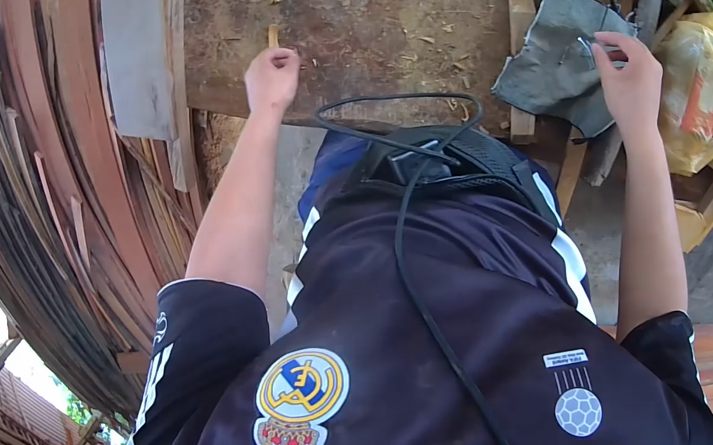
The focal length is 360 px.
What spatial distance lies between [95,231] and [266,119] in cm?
207.3

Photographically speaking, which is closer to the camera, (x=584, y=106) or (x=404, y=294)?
(x=404, y=294)

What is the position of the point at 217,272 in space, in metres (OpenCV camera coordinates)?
(-0.140, 0.052, 0.344)

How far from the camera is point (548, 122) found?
0.513 m

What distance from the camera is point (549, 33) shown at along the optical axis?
396mm

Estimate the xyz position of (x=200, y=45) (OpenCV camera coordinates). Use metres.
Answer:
(-0.302, -0.333, 0.583)

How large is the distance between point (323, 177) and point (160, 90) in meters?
0.328

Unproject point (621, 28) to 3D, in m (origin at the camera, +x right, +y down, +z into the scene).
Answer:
(0.379, -0.261, 0.348)

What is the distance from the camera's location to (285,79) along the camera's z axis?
48.4 cm

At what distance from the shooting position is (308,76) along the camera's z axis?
574 mm

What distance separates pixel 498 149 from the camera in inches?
15.14

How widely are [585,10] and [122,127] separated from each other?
0.835 m

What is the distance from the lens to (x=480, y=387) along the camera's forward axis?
190mm

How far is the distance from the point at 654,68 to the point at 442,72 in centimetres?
32.6

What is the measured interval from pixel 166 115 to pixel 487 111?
0.553 meters

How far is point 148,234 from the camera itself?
195.9 cm

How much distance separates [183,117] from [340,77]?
0.352 m

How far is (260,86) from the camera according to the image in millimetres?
469

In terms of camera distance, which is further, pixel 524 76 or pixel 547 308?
pixel 524 76

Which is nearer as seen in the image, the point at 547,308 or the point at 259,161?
the point at 547,308

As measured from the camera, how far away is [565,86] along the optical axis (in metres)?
0.438
